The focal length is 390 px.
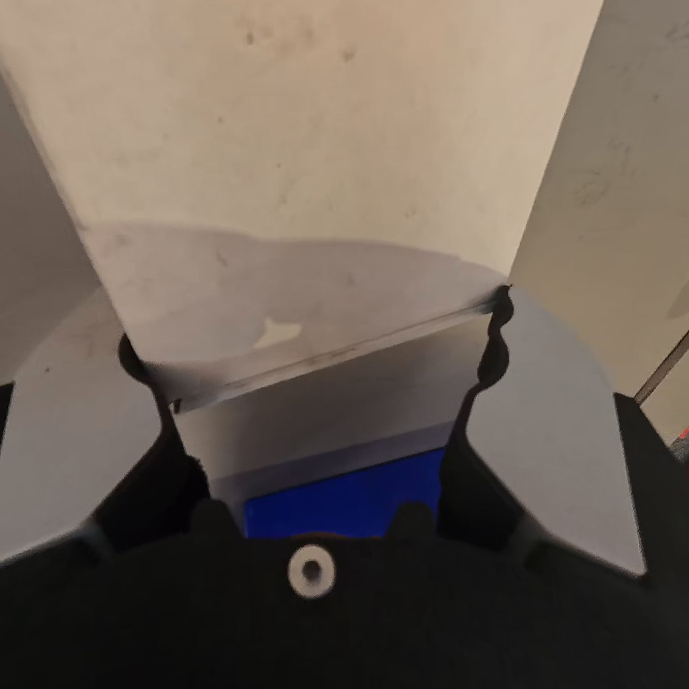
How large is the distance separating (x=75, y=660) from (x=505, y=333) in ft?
0.313

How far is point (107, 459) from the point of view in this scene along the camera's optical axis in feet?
0.217

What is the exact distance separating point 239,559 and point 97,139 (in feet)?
0.199

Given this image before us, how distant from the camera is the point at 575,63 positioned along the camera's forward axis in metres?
0.074

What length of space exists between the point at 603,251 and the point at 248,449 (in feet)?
0.729

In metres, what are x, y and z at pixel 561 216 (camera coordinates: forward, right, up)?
(0.189, 0.103, 0.063)

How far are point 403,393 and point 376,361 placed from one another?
40 millimetres

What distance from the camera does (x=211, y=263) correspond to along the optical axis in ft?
0.229

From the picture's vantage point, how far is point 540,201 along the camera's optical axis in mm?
177

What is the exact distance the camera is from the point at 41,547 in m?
0.056

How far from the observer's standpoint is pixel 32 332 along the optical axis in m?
0.126

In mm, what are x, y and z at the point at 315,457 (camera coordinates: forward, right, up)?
(248, -19, -67)

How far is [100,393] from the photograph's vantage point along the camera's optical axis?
0.252 feet

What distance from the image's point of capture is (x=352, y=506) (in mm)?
257

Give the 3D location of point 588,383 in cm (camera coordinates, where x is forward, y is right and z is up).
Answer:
(8.8, 5.1, -0.7)

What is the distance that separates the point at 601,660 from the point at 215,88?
0.278 ft

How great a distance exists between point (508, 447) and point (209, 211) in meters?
0.067

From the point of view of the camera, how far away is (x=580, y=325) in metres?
0.264
